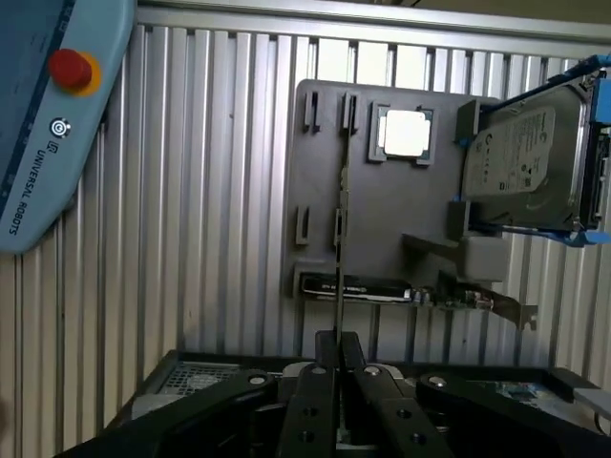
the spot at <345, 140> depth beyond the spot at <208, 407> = 28 cm
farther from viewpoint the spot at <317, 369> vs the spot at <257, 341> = The spot at <257, 341>
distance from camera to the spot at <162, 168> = 37 cm
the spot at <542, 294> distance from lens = 40 cm
